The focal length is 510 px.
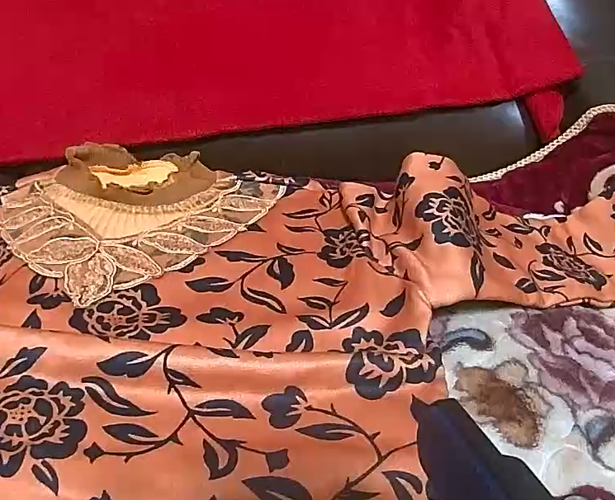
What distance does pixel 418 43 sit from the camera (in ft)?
1.78

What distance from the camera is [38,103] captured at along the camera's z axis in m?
0.50

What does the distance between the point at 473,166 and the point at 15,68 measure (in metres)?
0.54

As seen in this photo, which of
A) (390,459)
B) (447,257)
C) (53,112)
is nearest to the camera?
(390,459)

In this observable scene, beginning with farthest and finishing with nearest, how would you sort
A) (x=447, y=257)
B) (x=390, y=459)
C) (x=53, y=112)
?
1. (x=53, y=112)
2. (x=447, y=257)
3. (x=390, y=459)

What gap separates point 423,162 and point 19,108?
43.8cm

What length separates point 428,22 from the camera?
1.777 ft

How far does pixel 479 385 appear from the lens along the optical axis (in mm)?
297

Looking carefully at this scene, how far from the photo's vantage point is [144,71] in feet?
1.66

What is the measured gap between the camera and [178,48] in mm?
507

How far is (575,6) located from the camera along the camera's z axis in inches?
26.31

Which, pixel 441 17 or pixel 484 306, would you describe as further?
pixel 441 17

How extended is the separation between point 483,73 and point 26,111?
532 millimetres

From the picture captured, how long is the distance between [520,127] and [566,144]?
0.208ft

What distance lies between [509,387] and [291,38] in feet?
1.35

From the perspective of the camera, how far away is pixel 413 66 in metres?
0.54

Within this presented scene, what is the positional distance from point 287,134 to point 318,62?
0.288 ft

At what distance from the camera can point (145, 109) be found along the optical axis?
0.51 m

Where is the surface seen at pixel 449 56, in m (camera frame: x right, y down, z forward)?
(0.173, -0.219, 0.547)

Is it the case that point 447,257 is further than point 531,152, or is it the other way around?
point 531,152

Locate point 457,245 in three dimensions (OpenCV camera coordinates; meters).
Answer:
(0.106, -0.003, 0.347)

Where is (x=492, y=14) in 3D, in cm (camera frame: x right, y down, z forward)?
(23.9, -27.9, 54.6)
